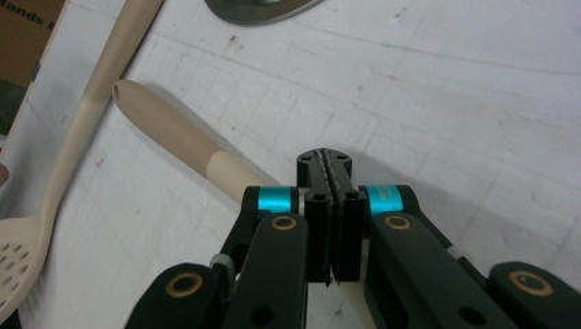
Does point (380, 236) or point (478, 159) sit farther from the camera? As for point (380, 236) and point (478, 159), the farther away is point (478, 159).
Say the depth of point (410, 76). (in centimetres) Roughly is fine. Point (410, 76) sits 10 cm from the camera.
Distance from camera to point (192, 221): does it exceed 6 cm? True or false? true
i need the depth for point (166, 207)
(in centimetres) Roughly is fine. Measured from the camera, point (166, 207) is 16 cm away.
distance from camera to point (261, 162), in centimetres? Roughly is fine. Looking through the camera, point (261, 162) is about 13 cm away.
